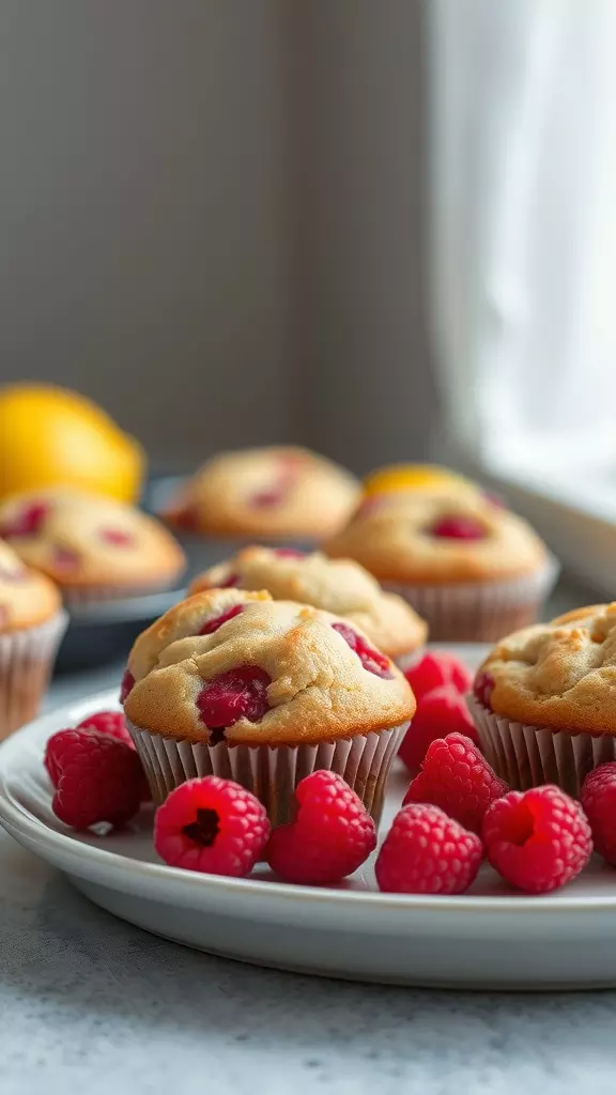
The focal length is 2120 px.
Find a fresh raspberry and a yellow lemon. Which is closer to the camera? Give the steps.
Fresh raspberry: pixel (322, 833), depth ≈ 49.3 cm
Yellow lemon: pixel (411, 479), depth ≈ 90.0 cm
Comparison: 49.3 < 90.0
Closer to the camera: fresh raspberry
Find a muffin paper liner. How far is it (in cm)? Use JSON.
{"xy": [273, 766], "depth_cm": 53.2}
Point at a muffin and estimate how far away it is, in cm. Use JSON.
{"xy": [262, 698], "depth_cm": 53.6}
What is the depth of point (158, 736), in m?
0.54
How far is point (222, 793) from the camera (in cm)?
49.4
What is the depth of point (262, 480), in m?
0.96
